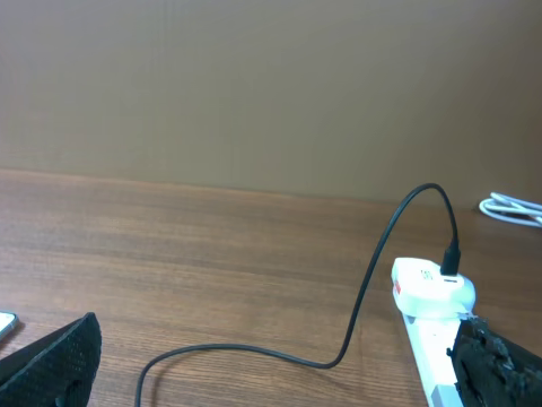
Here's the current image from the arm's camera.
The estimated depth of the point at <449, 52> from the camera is 52.9 cm.
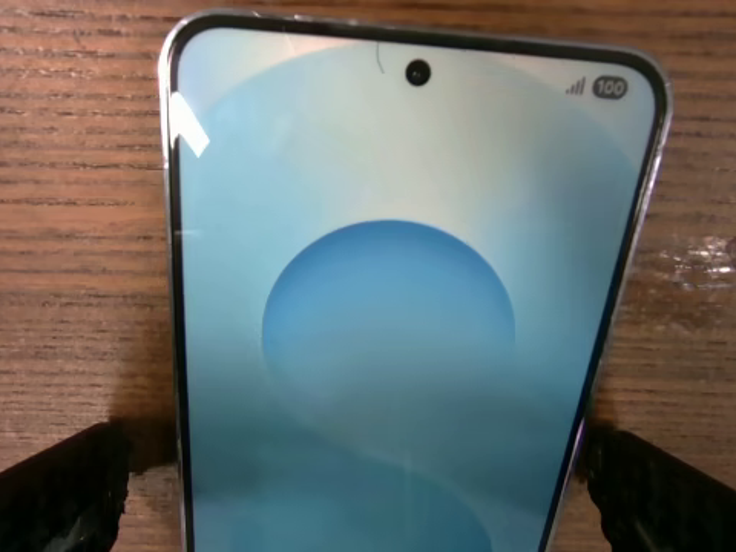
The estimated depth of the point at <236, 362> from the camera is 8.6 cm.
